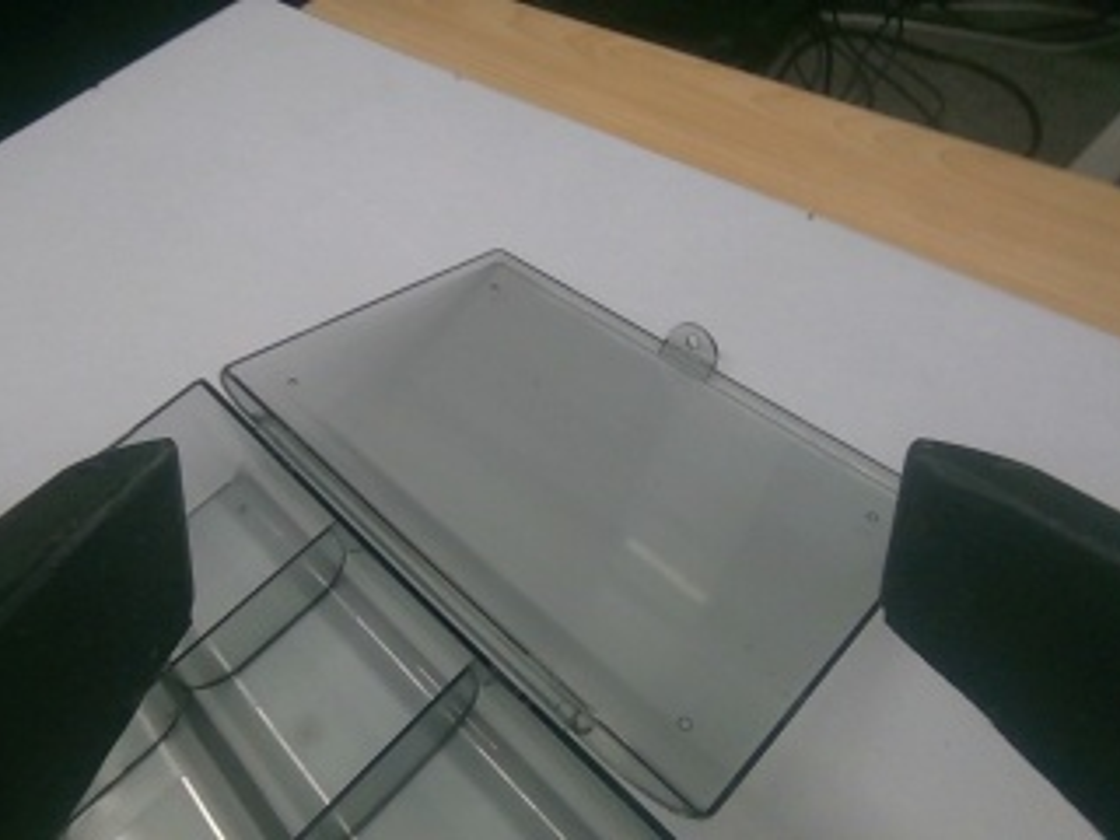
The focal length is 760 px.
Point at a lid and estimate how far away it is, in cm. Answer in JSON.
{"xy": [628, 523], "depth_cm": 23.0}
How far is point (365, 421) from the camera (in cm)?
27.2
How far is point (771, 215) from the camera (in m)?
0.296
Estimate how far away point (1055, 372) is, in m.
0.235
